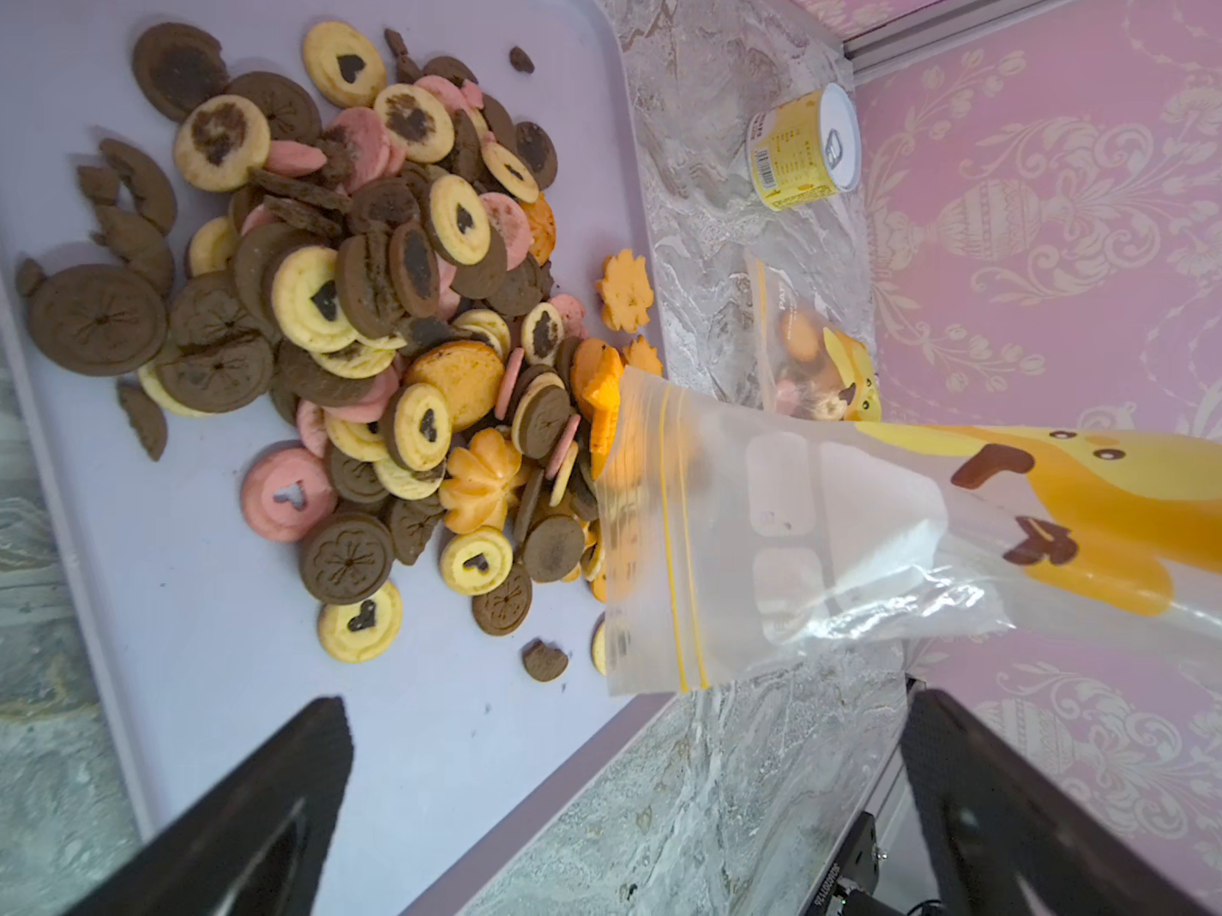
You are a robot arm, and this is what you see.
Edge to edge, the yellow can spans 9.3 centimetres.
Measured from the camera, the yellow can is 42.3 centimetres away.
